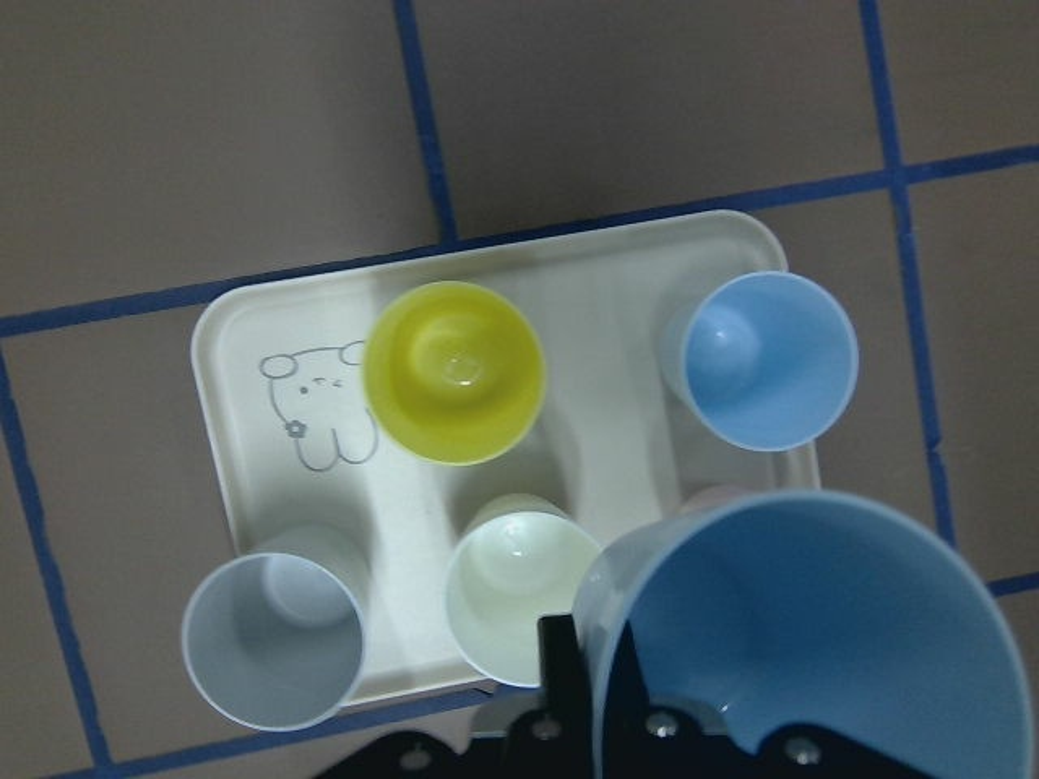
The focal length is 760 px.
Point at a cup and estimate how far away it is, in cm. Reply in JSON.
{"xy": [271, 628], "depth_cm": 37.0}
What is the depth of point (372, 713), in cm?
41.6
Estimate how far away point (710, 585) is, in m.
0.22
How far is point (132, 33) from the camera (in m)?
0.38
